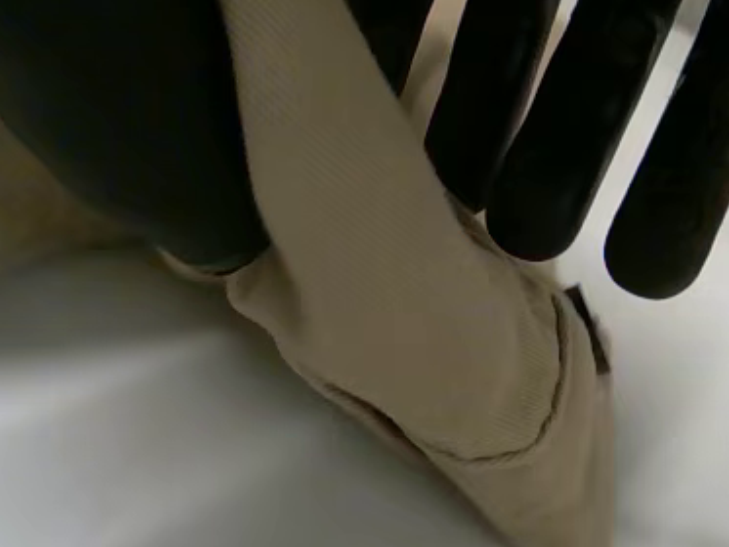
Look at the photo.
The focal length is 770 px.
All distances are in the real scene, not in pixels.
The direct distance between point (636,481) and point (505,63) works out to 8.7 cm.
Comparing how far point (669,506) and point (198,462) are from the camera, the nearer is point (198,462).
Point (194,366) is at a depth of 14.6 cm.
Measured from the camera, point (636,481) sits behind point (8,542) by 4.4 cm.
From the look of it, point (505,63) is 13.3 cm from the camera.
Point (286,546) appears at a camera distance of 12.0 cm.
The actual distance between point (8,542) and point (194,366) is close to 4.5 cm.
